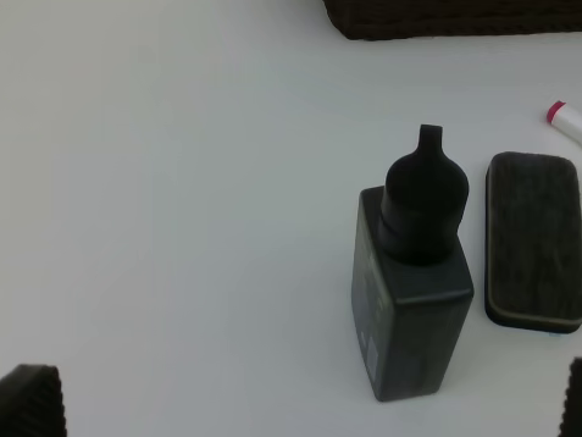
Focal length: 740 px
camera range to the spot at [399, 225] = 29.1 centimeters.
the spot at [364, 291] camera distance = 35.6 centimeters.
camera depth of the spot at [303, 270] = 42.7 centimeters.
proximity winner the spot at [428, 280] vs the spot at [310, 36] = The spot at [428, 280].
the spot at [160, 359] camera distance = 39.8 centimeters.
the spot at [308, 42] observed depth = 53.4 centimeters.
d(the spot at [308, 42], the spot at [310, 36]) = 0.6 centimeters.
